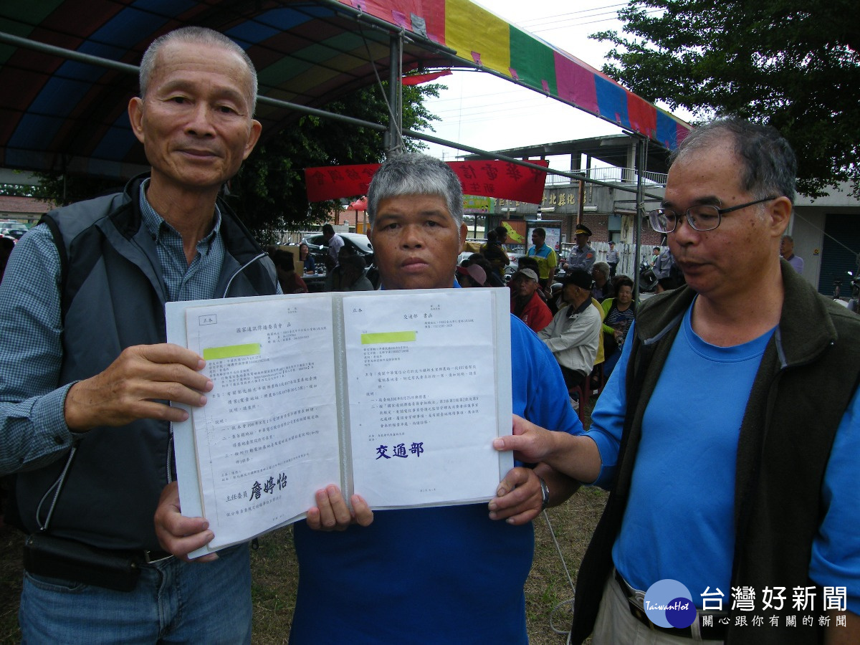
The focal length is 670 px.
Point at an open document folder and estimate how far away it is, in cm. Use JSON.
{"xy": [341, 403], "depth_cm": 86.6}
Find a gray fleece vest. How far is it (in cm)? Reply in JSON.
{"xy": [95, 340], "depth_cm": 85.8}
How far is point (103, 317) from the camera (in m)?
0.863
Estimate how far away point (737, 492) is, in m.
0.933
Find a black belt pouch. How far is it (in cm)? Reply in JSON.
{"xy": [79, 562], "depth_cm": 86.1}
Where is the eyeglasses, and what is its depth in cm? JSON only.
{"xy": [696, 216], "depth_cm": 101.0}
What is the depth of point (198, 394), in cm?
75.8
